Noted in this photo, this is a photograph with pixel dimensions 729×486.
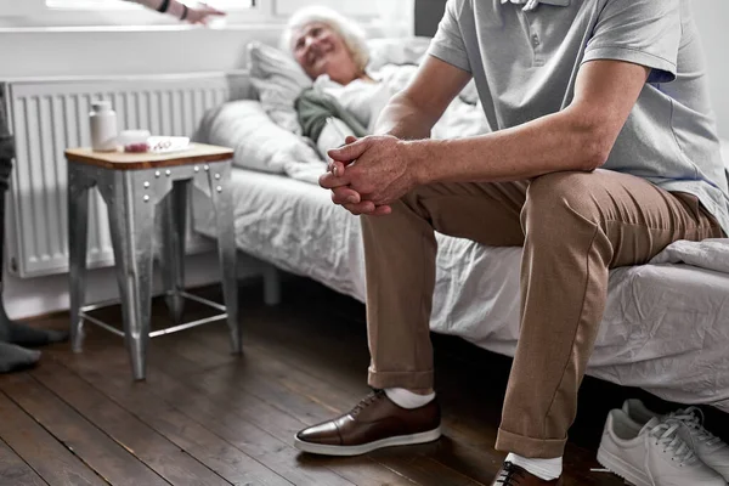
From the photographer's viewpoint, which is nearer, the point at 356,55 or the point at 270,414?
the point at 270,414

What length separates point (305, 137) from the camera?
8.81 feet

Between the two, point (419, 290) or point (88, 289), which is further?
point (88, 289)

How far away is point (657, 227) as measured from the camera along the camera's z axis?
1607mm

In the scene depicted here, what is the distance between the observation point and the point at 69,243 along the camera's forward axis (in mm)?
2381

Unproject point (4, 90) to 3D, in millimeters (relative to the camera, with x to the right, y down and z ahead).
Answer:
(-917, -388, 2469)

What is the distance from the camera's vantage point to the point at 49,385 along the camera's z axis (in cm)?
216

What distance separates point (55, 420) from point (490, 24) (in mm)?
1161

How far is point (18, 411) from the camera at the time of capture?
201 centimetres

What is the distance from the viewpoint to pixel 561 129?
1474 millimetres

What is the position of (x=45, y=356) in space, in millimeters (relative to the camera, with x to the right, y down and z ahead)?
(-779, 278, 2369)

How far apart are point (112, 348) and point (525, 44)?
4.30ft

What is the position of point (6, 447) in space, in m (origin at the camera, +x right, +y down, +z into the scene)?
(-0.67, 0.39, 1.82)

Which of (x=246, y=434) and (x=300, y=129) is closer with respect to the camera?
(x=246, y=434)

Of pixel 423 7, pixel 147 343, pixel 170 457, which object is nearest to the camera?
pixel 170 457

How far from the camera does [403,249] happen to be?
5.86ft

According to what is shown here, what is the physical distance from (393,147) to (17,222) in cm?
139

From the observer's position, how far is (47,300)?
2.70 m

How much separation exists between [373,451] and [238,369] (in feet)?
1.85

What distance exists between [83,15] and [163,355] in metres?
1.00

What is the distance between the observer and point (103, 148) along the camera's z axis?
2.26 m

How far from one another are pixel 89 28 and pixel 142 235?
810 mm

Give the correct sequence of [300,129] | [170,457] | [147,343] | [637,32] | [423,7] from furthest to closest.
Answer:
1. [423,7]
2. [300,129]
3. [147,343]
4. [170,457]
5. [637,32]
